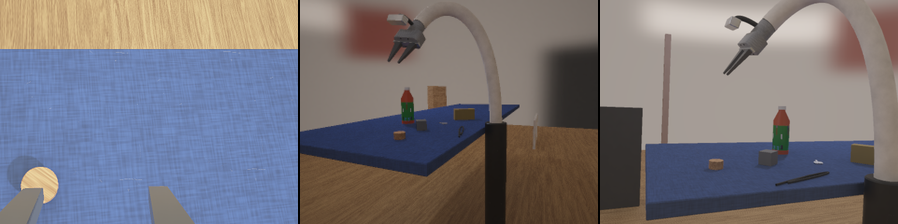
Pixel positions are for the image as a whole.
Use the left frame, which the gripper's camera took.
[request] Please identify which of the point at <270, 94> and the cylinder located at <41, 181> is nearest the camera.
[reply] the cylinder located at <41, 181>
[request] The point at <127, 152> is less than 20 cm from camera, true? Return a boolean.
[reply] false
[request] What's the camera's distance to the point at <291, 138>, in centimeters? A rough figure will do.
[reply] roughly 45 cm
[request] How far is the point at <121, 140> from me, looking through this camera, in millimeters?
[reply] roughly 390 mm
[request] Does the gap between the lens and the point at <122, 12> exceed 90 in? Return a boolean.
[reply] false
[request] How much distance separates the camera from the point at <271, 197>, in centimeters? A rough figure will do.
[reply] roughly 42 cm
